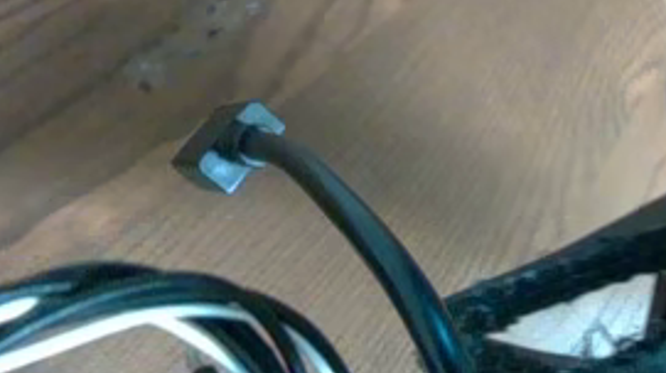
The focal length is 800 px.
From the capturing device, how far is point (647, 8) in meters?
0.717

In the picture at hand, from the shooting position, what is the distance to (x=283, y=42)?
0.405m

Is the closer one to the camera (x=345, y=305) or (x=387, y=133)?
(x=345, y=305)

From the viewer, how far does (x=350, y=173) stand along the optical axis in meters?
0.407

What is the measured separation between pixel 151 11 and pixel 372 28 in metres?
0.132

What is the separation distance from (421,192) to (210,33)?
13.6cm

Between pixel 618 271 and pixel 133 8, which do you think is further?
pixel 133 8

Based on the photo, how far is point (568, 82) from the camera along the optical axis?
580 millimetres

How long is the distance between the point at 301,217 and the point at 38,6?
0.133 m

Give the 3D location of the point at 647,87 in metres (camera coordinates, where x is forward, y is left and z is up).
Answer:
(0.671, -0.273, 0.089)

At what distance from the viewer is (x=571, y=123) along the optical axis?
0.566 metres

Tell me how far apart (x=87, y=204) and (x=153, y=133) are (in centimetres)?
4.3

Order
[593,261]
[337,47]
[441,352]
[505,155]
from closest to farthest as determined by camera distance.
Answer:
[441,352] < [593,261] < [337,47] < [505,155]

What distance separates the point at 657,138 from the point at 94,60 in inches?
19.09

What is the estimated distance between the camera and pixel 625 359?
13.6cm

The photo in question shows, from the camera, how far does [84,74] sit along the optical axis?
0.333 m

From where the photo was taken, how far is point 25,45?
32.2 centimetres

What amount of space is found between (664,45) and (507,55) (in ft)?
0.890

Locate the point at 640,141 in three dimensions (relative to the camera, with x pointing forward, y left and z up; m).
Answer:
(0.632, -0.252, 0.039)

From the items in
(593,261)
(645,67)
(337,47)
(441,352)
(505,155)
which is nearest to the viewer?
(441,352)

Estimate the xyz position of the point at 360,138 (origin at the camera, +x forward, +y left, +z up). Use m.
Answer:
(0.420, -0.015, 0.024)

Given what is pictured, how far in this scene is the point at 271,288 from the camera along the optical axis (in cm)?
35.7

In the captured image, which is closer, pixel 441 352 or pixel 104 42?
pixel 441 352
